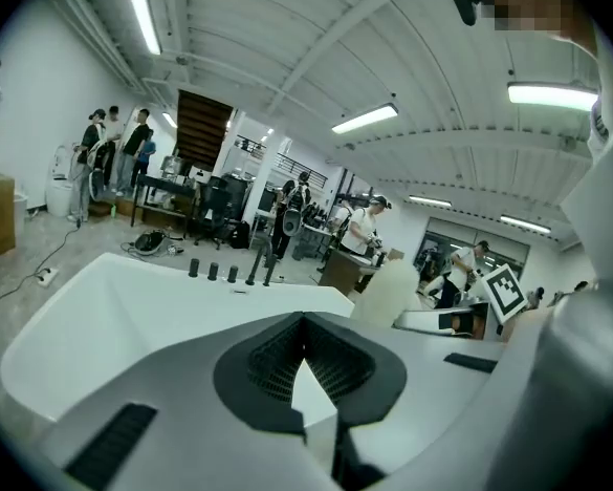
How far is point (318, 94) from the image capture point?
1805mm

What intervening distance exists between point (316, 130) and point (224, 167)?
2.589 meters

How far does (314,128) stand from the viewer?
2831mm

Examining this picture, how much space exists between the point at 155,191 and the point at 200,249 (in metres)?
1.869

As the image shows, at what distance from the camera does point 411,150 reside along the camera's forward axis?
2.317 meters

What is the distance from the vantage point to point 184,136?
278.5 cm

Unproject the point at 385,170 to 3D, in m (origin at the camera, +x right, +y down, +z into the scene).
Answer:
(2.046, -1.911, 3.591)

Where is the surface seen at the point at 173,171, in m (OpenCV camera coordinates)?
(-3.040, -1.677, 2.692)

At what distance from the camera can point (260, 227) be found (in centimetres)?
363.1

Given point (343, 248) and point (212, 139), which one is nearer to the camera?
point (343, 248)

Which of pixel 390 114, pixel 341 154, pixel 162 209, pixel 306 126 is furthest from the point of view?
pixel 341 154

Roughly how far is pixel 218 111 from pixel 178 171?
1627 millimetres

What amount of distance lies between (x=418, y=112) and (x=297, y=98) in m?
1.866

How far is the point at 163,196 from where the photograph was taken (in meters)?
2.377

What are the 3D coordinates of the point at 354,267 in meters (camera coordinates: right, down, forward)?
(0.489, 0.220, 1.563)

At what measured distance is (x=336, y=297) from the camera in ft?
3.501

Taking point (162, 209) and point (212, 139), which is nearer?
point (162, 209)

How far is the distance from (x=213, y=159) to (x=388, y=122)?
14.169 ft

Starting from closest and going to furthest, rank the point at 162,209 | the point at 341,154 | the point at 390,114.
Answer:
the point at 390,114, the point at 162,209, the point at 341,154

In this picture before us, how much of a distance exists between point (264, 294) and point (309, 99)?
9.413 ft

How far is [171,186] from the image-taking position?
1.800 m

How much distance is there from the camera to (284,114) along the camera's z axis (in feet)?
8.472
